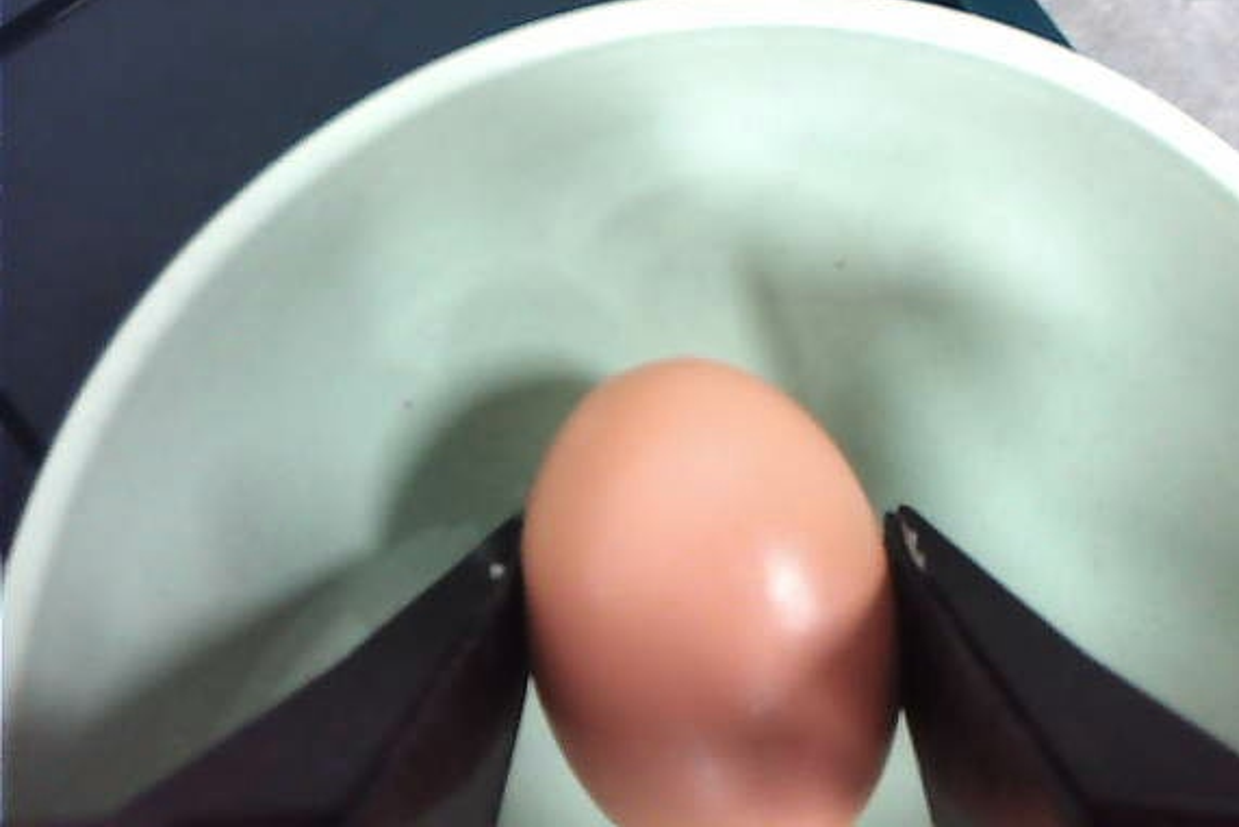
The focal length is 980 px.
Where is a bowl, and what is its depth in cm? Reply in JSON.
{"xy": [1073, 337], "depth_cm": 12.4}
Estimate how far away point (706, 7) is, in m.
0.092
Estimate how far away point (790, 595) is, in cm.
10.0
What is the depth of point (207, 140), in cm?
14.1
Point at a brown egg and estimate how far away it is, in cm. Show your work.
Pixel: (706, 561)
Opposite edges: (528, 593), (888, 593)
Size in pixels = 888 − 528 = 360 px
Actual size ≈ 3.9 cm
Depth = focal length × actual size ÷ size in pixels = 980 × 3.9 ÷ 360 = 10.6 cm
